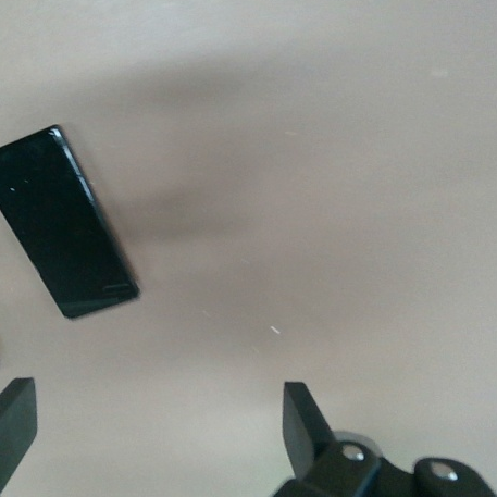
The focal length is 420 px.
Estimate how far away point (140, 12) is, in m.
0.28
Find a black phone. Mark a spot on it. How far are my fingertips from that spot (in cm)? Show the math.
Where the fingertips would meet: at (164, 390), depth ~ 16.4 cm
Black phone: at (38, 186), depth ~ 32.9 cm
Ahead = object depth - fingertip depth = 32.9 - 16.4 = 16.5 cm
Right of the fingertips ~ -10.9 cm
Down from the fingertips ~ -10.0 cm
Straight-line distance = sqrt(ahead**2 + right**2 + down**2) = sqrt(16.5**2 + (-10.9)**2 + (-10.0)**2) = 22.2 cm
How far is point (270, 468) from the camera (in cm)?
49.2
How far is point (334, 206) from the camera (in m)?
0.35
